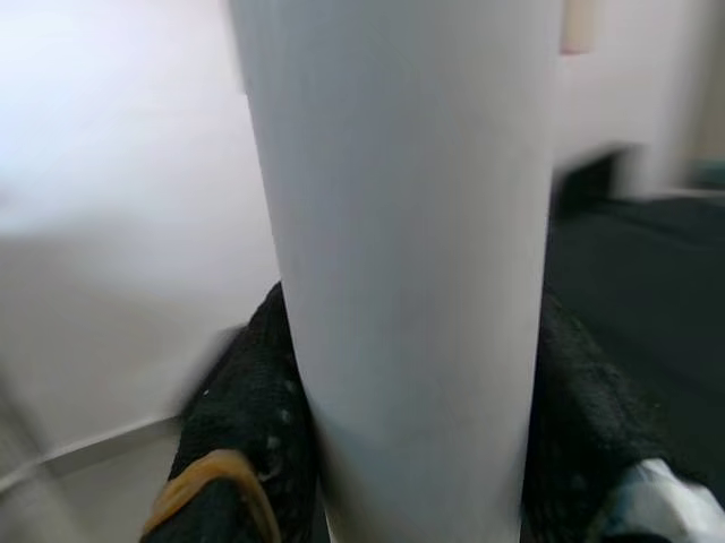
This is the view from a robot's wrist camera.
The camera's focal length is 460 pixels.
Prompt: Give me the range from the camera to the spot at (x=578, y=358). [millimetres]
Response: 61 millimetres

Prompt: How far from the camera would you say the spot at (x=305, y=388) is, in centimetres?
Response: 6 centimetres

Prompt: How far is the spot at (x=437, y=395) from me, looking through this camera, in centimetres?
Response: 5 centimetres

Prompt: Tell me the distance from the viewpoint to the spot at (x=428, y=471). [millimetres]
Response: 59 millimetres

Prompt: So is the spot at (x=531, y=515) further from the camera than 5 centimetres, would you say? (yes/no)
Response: yes

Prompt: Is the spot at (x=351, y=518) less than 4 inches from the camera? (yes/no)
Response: yes

